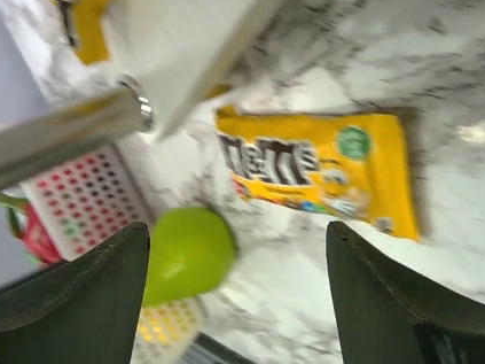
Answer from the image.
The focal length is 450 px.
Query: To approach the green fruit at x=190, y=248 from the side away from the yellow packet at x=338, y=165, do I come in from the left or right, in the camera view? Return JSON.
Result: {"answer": "left"}
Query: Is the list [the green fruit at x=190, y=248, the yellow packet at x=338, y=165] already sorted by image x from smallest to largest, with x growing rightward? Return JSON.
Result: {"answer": "yes"}
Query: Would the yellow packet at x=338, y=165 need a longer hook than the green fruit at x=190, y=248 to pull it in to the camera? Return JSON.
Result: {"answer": "no"}
